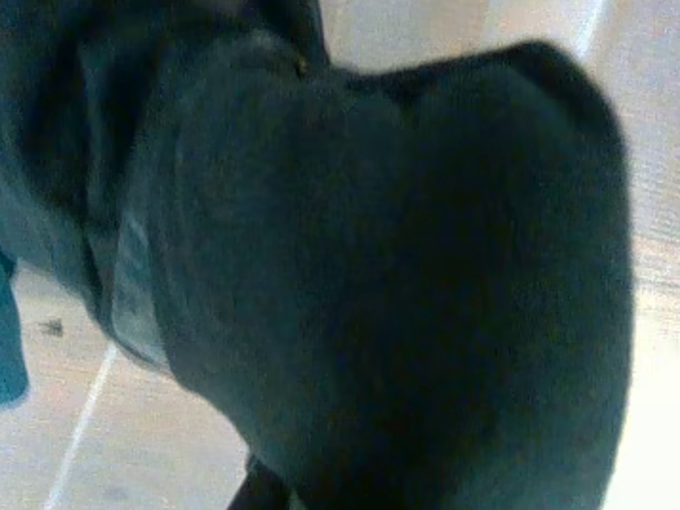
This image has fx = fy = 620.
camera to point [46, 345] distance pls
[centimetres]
21.5 centimetres
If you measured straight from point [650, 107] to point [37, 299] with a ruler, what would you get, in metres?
0.211 metres
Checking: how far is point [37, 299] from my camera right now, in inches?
8.1 inches
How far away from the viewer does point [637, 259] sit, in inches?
9.0 inches
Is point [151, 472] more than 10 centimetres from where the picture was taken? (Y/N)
Y
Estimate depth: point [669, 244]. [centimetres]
22.8 centimetres
